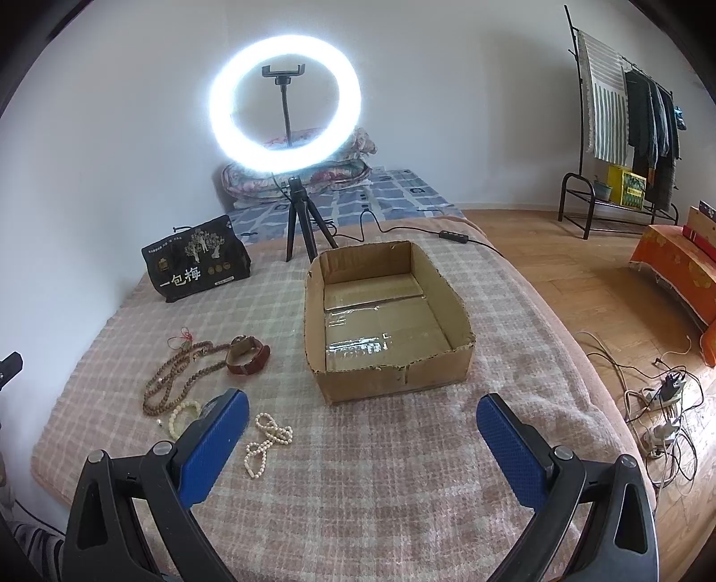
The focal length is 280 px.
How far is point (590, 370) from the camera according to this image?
26.4 cm

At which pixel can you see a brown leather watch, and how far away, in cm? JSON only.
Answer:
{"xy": [249, 354], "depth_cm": 36.4}

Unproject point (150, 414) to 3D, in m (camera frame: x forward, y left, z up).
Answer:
(0.285, 0.297, -0.146)

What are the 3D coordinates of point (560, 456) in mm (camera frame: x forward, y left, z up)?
(57, -59, -43)

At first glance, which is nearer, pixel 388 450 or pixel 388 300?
pixel 388 450

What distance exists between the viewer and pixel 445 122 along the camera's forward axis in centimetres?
138.4

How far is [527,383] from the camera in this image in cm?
26.6

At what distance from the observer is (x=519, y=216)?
158.1 cm

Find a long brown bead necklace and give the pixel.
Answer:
(179, 376)

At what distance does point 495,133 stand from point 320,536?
2.060 meters

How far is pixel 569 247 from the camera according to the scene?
119.0 cm

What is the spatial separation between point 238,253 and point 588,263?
1.530 m

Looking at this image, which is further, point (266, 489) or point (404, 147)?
point (404, 147)

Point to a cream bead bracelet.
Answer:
(179, 419)

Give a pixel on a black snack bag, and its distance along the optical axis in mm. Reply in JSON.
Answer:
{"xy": [197, 258], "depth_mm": 509}

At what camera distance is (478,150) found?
148.0 cm

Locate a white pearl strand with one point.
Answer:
[270,434]

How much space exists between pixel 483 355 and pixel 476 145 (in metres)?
1.737

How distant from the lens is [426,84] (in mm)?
1226

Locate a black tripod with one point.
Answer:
(287, 99)

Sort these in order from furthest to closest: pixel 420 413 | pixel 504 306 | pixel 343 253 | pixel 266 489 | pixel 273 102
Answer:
pixel 273 102
pixel 343 253
pixel 504 306
pixel 420 413
pixel 266 489

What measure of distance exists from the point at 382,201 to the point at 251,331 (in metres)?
0.730

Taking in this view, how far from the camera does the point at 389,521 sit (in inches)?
7.12
